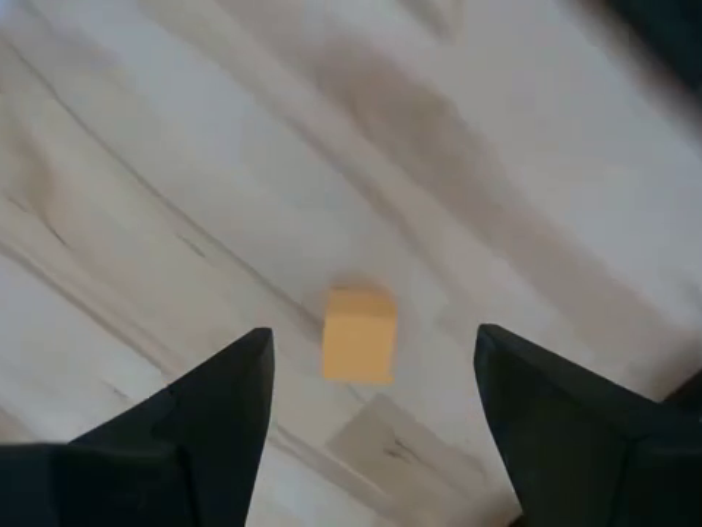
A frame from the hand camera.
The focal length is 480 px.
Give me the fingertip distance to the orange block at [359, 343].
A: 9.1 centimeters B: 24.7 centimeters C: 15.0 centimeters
A
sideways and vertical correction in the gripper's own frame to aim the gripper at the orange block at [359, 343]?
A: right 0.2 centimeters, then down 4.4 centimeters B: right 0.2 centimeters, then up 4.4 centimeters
A
